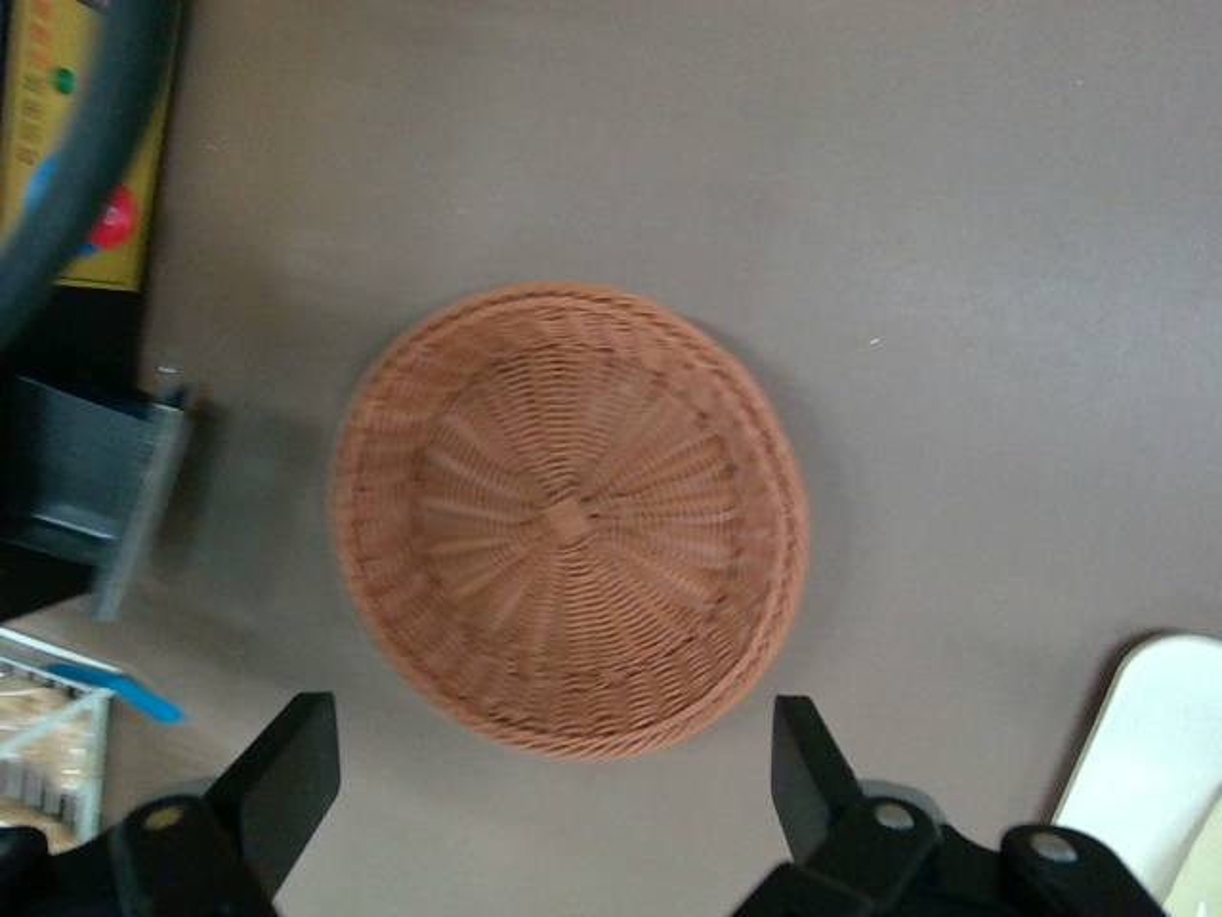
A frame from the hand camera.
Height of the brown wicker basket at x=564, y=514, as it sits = 2.2 inches.
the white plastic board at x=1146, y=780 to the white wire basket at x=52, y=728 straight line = 31.2 inches.
